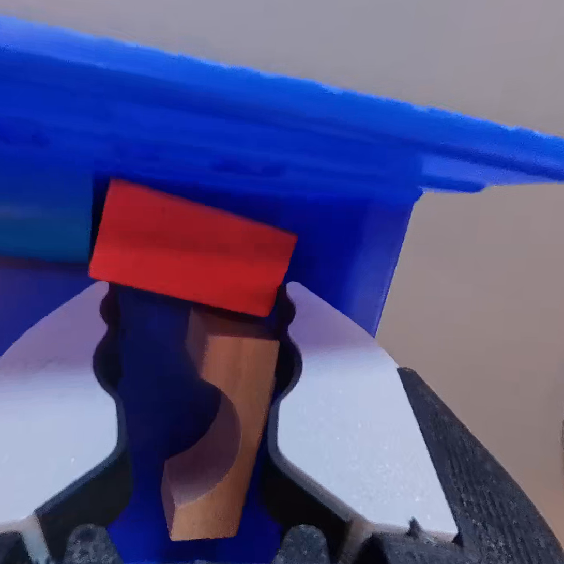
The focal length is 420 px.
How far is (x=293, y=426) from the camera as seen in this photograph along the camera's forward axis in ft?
0.26

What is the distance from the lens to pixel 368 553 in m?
0.06

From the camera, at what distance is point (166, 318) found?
159 millimetres

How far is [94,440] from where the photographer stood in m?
0.07

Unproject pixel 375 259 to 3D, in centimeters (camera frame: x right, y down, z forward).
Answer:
(2.4, -0.5, 12.8)

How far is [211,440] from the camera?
17.2cm

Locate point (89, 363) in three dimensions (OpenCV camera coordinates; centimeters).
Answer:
(-4.3, 1.8, 8.4)

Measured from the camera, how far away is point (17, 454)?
6.1 centimetres

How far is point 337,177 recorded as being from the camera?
0.10 m

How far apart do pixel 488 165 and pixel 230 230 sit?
68 mm

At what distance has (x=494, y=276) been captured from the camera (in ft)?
0.73

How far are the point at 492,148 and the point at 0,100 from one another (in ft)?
0.23

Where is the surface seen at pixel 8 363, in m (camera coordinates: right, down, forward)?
(-0.060, 0.018, 0.080)

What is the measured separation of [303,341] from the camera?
0.332ft
